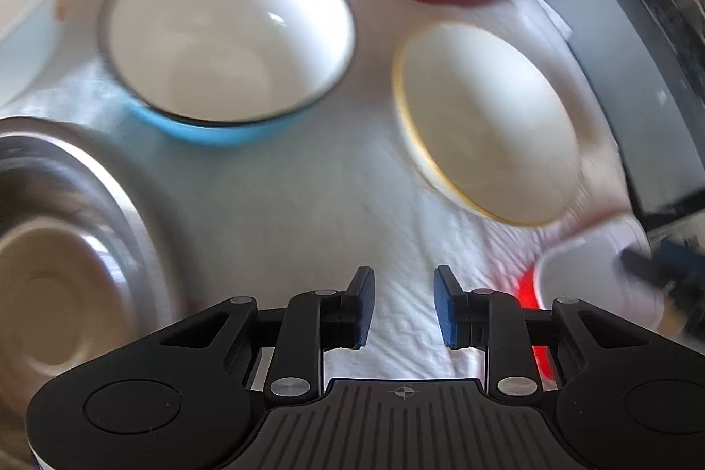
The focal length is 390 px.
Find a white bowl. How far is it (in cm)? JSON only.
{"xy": [489, 133], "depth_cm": 31.3}
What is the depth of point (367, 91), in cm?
28.5
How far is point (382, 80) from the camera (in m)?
0.296
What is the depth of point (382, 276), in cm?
23.1
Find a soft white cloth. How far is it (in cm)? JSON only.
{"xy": [280, 217], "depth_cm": 21.9}
